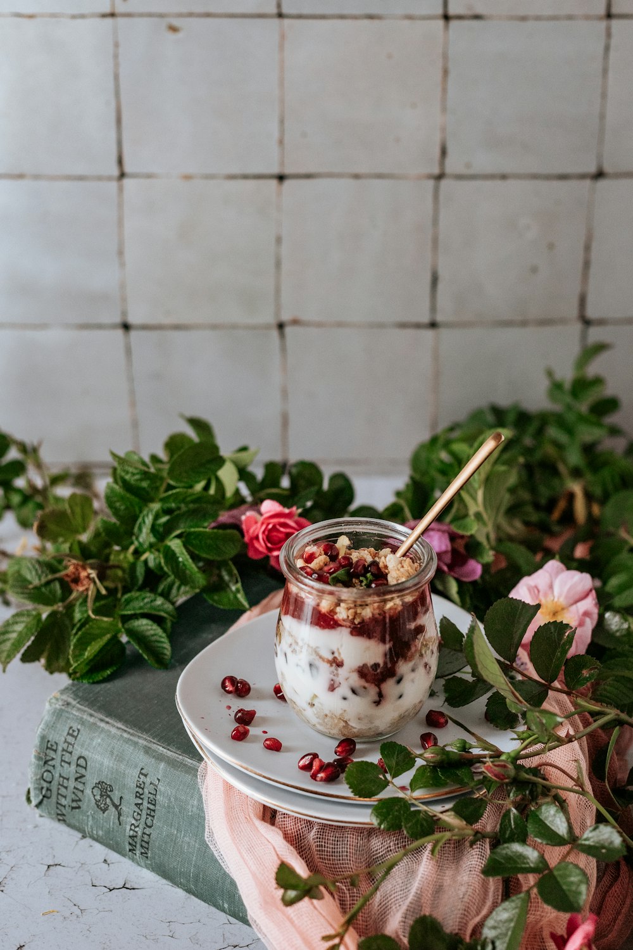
the stacked plate near (292, 731) length: 16 cm
sensor-to-green hardcover book distance: 64 cm
the glass jar measured width: 7 cm
camera-to-glass jar distance: 58 cm
camera-to-gold spoon distance: 60 cm
Distance (the gold spoon near (452, 490), the green hardcover book near (138, 762)): 21 cm
